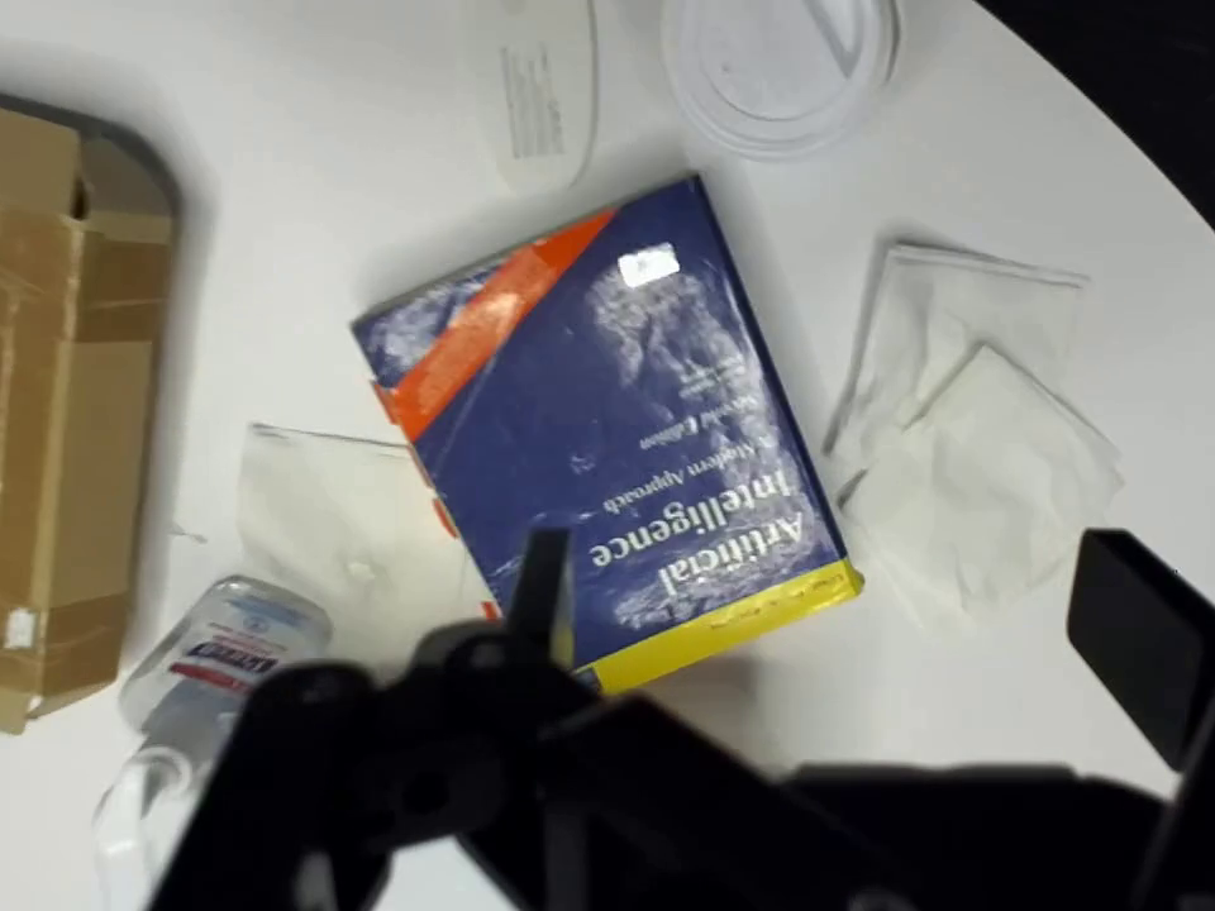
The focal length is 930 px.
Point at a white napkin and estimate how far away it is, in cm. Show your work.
Location: (989, 482)
Edge pixels: (895, 591), (1057, 399)
Size in the image = √((1057 − 895)² + (591 − 399)²) = 251 px
Actual size ≈ 13.5 cm
Distance from the camera = focal length × actual size / size in the image = 930 × 13.5 / 251 = 50.0 cm
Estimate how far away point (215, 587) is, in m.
0.513
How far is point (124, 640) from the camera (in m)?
0.526
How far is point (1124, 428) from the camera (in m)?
0.507
